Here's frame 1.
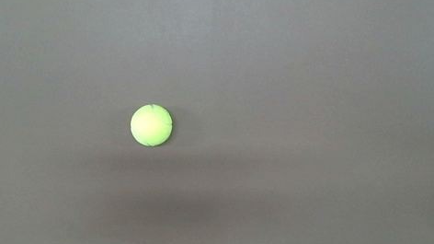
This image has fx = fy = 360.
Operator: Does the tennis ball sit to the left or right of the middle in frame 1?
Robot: left
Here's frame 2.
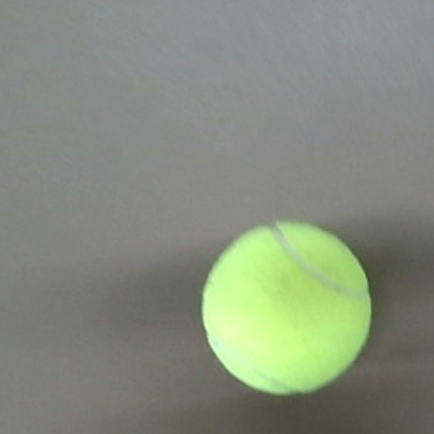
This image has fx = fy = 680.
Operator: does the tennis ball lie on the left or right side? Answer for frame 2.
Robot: right
